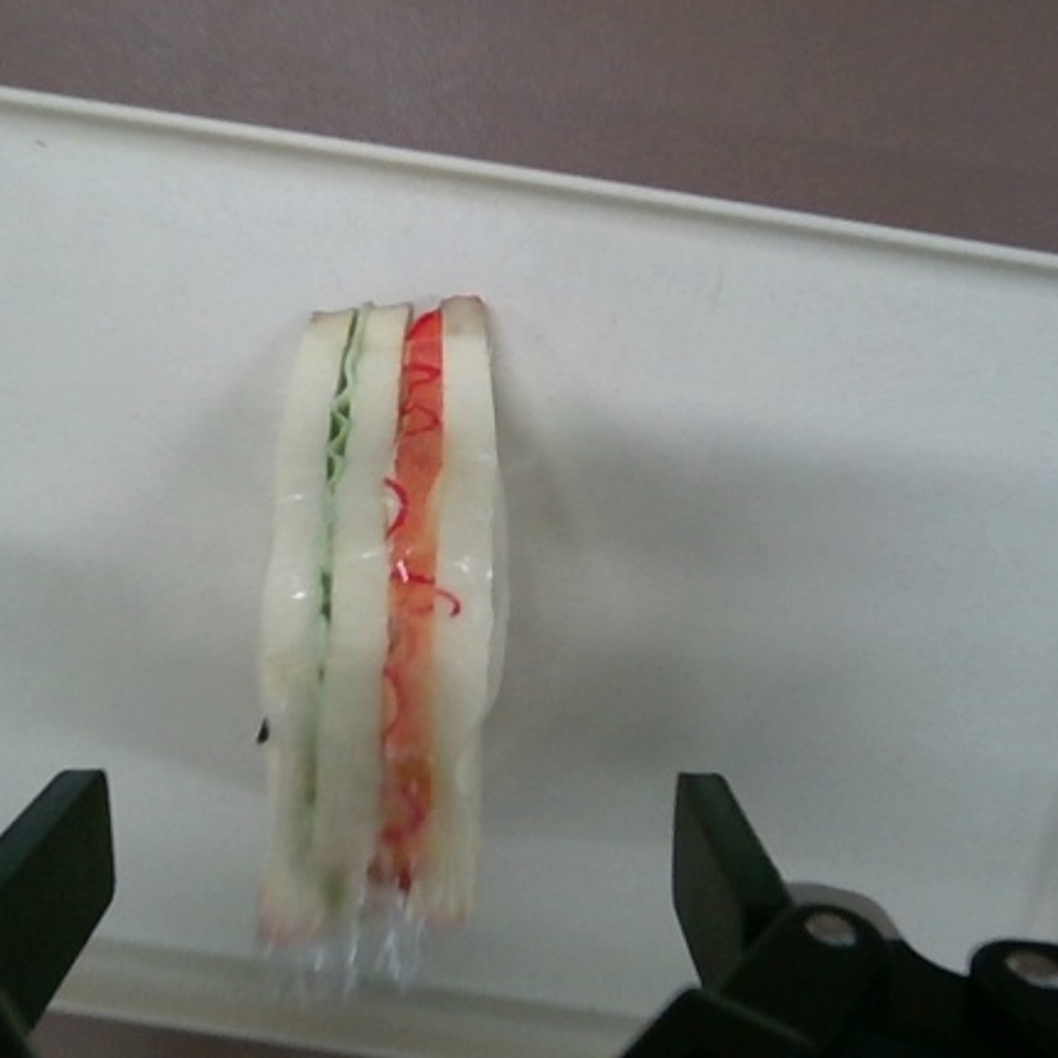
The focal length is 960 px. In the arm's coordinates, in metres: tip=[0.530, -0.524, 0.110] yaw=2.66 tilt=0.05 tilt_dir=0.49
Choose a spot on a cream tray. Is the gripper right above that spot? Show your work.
Cream tray: at (813, 517)
Spot straight below the gripper: (412, 724)
Error right in the image ≈ 0.105 m
Error up in the image ≈ 0.020 m
Image right, in the arm's axes = (cos(yaw), sin(yaw)) = (cos(2.66), sin(2.66)) = (-0.886, 0.463)
Image up, in the arm's axes = (-sin(yaw), cos(yaw)) = (-0.463, -0.886)
Move = error right * image right + error up * image up = 0.105 * (-0.886, 0.463) + 0.020 * (-0.463, -0.886) = (-0.102, 0.031) m
Target = tip + move = (0.530, -0.524) + (-0.102, 0.031) = (0.428, -0.493) m
Distance to move = sqrt((-0.102)^2 + 0.031^2) = 0.107 m
Lined up (within 0.02 m)? 0.107 >= 0.02, so no
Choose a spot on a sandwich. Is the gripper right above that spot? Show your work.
Sandwich: at (385, 618)
Spot straight below the gripper: (412, 724)
Error right in the image ≈ -0.005 m
Error up in the image ≈ 0.021 m
Image right, in the arm's axes = (cos(yaw), sin(yaw)) = (cos(2.66), sin(2.66)) = (-0.886, 0.463)
Image up, in the arm's axes = (-sin(yaw), cos(yaw)) = (-0.463, -0.886)
Move = error right * image right + error up * image up = -0.005 * (-0.886, 0.463) + 0.021 * (-0.463, -0.886) = (-0.005, -0.021) m
Target = tip + move = (0.530, -0.524) + (-0.005, -0.021) = (0.525, -0.545) m
Distance to move = sqrt((-0.005)^2 + (-0.021)^2) = 0.022 m
Lined up (within 0.02 m)? 0.022 >= 0.02, so no
